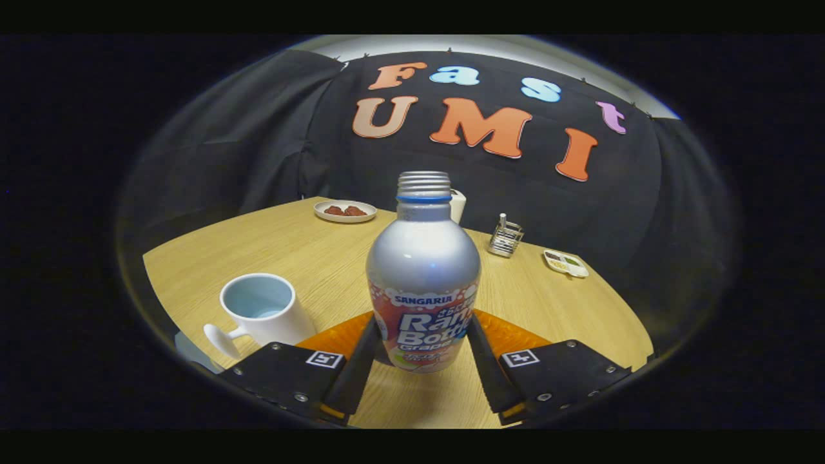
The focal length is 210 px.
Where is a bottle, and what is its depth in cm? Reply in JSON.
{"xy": [422, 260], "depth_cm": 9.7}
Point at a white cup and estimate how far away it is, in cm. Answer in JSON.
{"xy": [259, 298], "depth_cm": 17.7}
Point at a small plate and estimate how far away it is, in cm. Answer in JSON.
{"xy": [325, 216], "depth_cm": 65.7}
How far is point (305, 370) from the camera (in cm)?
5.6
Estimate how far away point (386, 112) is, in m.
0.868
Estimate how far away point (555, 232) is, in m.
0.819
